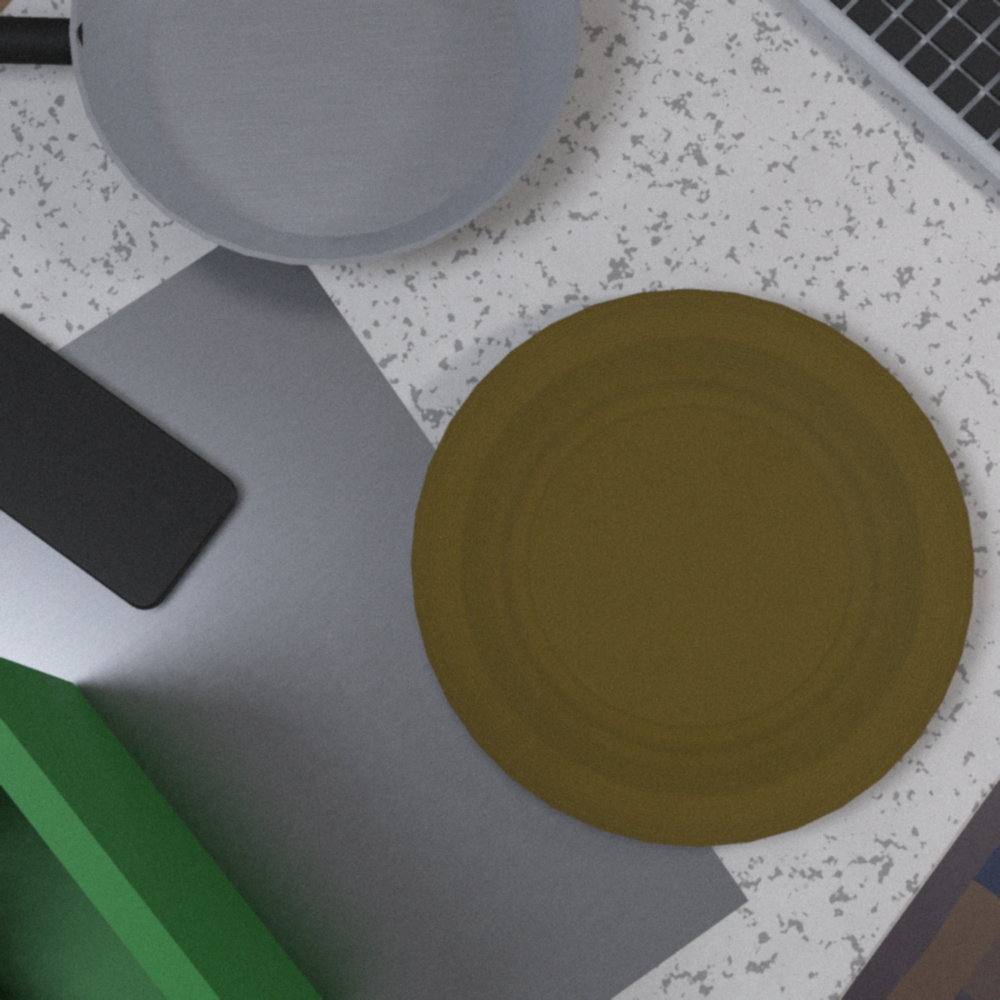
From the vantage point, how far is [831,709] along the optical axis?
0.870 meters

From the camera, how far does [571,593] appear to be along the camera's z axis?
0.885 metres

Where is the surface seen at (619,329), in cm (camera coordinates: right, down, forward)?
(5.6, -8.0, 89.5)

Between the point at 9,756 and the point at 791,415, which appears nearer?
the point at 9,756

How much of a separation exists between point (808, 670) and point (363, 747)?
0.684 feet

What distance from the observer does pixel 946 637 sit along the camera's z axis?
34.20 inches

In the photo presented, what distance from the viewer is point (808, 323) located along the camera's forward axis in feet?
2.930

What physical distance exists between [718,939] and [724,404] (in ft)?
0.811

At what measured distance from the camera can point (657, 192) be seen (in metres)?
0.923

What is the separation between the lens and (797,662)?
879 mm

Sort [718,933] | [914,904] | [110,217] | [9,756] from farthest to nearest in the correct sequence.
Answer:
[914,904], [110,217], [718,933], [9,756]

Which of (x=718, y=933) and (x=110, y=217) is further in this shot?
(x=110, y=217)

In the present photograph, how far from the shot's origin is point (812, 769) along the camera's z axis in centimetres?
86.1

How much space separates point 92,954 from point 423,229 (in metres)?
0.364

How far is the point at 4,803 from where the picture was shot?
86.9cm

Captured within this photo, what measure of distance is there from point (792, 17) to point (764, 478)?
0.233m

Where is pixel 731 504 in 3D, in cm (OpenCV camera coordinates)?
(10.9, 0.2, 89.2)
